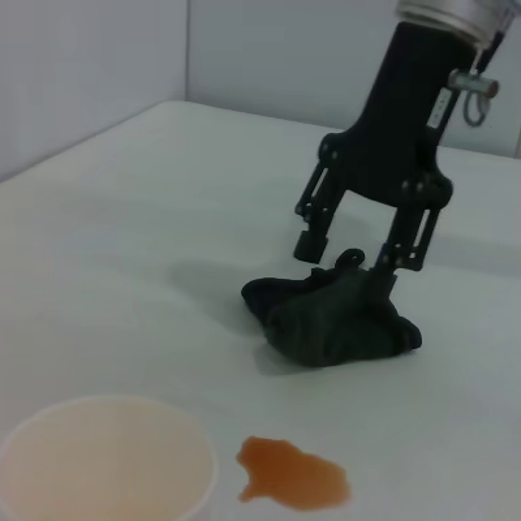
Operator: Is the stain narrow enough to be grasped by fingers that can open only to 9 cm? Reply YES or NO.
Robot: YES
Operator: If the rag were slid to the stain, which way would it move in the image, down or up?
Robot: down
